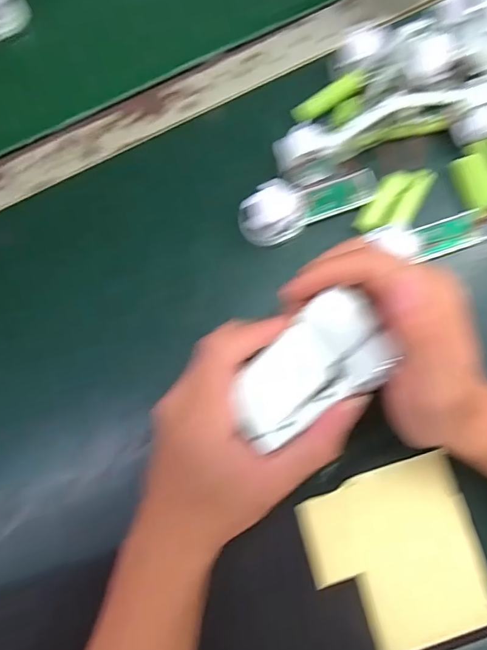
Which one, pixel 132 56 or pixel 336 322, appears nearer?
pixel 336 322

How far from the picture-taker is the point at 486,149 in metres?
0.327

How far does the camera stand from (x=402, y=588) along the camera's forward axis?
30.6 centimetres

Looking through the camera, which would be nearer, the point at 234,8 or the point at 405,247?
the point at 405,247

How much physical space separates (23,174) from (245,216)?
18.6cm

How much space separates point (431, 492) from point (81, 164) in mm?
352

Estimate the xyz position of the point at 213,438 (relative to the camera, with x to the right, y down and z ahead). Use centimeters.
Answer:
(-1.4, 5.6, 24.4)

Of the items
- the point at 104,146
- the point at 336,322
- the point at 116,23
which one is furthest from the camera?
the point at 116,23

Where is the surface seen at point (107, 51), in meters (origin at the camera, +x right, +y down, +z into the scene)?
(-0.157, -0.319, 0.528)

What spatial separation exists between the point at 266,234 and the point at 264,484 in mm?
164

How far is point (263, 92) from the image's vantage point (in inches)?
17.81

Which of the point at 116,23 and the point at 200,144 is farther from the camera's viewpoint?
the point at 116,23

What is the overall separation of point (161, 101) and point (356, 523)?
13.56 inches

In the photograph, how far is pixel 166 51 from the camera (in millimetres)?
550

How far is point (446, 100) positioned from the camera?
31.2cm

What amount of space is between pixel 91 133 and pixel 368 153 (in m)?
0.218

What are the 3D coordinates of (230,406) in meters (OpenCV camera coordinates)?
(-0.006, 0.040, 0.242)

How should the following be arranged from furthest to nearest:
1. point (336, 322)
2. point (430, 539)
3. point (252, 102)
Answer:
1. point (252, 102)
2. point (430, 539)
3. point (336, 322)

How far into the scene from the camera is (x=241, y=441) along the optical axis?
24.6cm

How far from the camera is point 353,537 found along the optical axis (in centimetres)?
31.1

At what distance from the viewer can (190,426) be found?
0.242 m

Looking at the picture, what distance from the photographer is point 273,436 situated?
0.247 meters

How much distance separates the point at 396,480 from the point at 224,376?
0.156 metres
